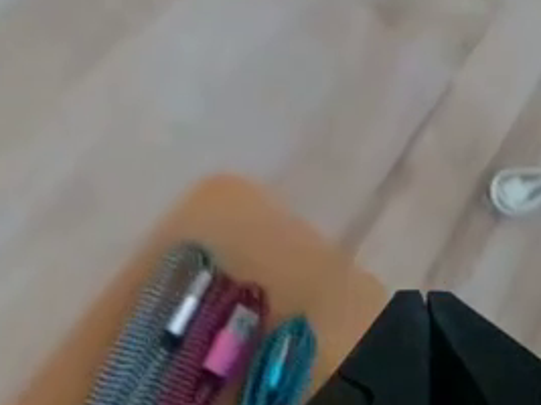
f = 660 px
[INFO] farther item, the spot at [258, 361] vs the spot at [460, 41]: The spot at [460, 41].
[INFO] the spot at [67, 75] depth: 308 mm.
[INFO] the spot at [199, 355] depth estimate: 273 mm.
